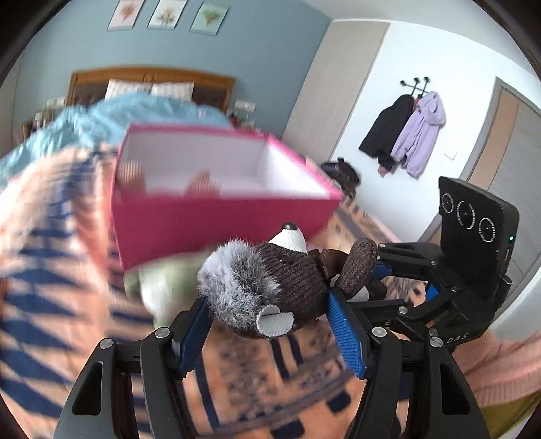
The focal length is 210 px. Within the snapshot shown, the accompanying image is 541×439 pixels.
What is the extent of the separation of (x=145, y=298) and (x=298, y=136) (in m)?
2.491

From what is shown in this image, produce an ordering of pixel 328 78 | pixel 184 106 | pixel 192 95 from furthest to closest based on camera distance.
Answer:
1. pixel 328 78
2. pixel 192 95
3. pixel 184 106

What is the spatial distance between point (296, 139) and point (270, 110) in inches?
18.92

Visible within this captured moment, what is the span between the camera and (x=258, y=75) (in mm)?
1782

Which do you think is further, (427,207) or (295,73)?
(295,73)

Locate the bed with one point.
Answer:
[50,270]

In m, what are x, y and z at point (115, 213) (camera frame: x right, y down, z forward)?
(-0.130, -0.021, 0.137)

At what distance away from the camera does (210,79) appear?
5.178ft

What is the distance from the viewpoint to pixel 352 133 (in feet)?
5.550

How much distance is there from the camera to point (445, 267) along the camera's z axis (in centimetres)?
14.7

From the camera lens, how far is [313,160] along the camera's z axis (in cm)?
211.8

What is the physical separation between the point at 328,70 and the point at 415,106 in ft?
3.783

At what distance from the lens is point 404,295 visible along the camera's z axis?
344 mm

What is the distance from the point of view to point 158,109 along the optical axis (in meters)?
1.136

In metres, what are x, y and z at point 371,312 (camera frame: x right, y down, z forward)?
(0.067, 0.050, 0.123)

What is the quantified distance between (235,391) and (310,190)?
30.9 cm

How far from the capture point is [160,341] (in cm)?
6.5

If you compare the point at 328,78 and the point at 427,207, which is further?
the point at 328,78
